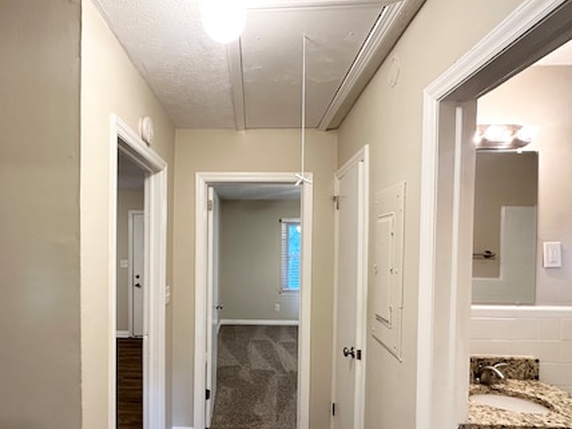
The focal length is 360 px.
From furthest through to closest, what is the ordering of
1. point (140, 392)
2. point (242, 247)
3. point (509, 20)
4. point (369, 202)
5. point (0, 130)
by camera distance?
1. point (242, 247)
2. point (140, 392)
3. point (369, 202)
4. point (0, 130)
5. point (509, 20)

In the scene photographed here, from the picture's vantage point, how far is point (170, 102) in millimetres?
2189

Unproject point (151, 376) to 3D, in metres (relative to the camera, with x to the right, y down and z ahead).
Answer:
(-0.87, 1.04, 2.09)

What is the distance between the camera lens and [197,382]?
2.46 meters

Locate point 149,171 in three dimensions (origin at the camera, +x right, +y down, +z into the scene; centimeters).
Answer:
(-87, -26, 217)

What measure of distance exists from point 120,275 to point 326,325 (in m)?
3.69

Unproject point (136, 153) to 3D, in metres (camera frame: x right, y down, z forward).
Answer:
(-0.78, -0.31, 1.79)

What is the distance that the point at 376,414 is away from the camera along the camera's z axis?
5.66 ft

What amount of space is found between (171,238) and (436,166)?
186cm

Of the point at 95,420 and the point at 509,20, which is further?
the point at 95,420

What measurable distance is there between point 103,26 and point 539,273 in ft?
7.48

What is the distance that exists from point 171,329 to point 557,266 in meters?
2.30

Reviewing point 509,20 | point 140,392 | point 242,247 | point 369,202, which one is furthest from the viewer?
point 242,247

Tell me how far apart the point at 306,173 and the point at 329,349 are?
1.32 meters

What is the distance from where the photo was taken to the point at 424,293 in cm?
129

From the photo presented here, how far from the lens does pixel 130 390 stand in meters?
3.24

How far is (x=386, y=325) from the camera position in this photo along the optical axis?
1.65m

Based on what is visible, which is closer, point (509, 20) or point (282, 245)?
point (509, 20)

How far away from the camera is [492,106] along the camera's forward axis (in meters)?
2.03

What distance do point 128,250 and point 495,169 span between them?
4.70 metres

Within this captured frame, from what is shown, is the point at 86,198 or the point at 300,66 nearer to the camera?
the point at 86,198

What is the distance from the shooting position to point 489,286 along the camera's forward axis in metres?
1.94

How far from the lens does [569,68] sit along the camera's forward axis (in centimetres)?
205
